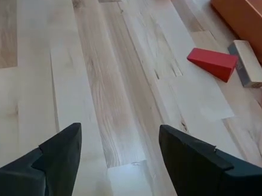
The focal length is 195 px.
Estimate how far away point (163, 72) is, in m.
0.27
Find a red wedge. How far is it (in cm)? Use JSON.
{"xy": [211, 61], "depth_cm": 26.8}
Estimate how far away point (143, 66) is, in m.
0.27
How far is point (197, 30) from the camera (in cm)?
31.5
